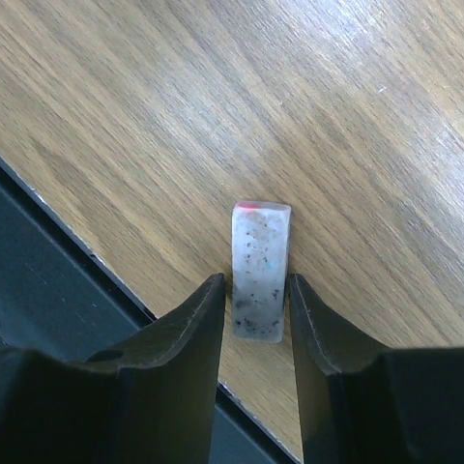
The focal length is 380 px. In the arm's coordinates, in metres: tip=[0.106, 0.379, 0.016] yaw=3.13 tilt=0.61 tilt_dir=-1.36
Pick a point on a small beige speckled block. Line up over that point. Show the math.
Small beige speckled block: at (261, 271)
Spot straight below the gripper: (255, 284)
Offset right in the picture ≈ 0.004 m
Offset up in the picture ≈ 0.009 m
Picture right, in the arm's axes = (cos(yaw), sin(yaw)) = (cos(3.13), sin(3.13)) = (-1.000, 0.012)
Picture up, in the arm's axes = (-sin(yaw), cos(yaw)) = (-0.012, -1.000)
Move = offset right * picture right + offset up * picture up = 0.004 * (-1.000, 0.012) + 0.009 * (-0.012, -1.000) = (-0.004, -0.009) m
New position = tip + move = (0.106, 0.379) + (-0.004, -0.009) = (0.102, 0.370) m
Distance to move = sqrt((-0.004)^2 + (-0.009)^2) = 0.010 m
Lined up to begin with (within 0.02 m)? 0.010 < 0.02, so yes
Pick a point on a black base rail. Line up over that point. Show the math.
Black base rail: at (36, 251)
Spot straight below the gripper: (255, 284)
Offset right in the picture ≈ -0.100 m
Offset up in the picture ≈ 0.007 m
Picture right, in the arm's axes = (cos(yaw), sin(yaw)) = (cos(3.13), sin(3.13)) = (-1.000, 0.012)
Picture up, in the arm's axes = (-sin(yaw), cos(yaw)) = (-0.012, -1.000)
Move = offset right * picture right + offset up * picture up = -0.100 * (-1.000, 0.012) + 0.007 * (-0.012, -1.000) = (0.100, -0.008) m
New position = tip + move = (0.106, 0.379) + (0.100, -0.008) = (0.206, 0.371) m
Distance to move = sqrt(0.100^2 + (-0.008)^2) = 0.100 m
Lined up to begin with (within 0.02 m)? 0.100 >= 0.02, so no
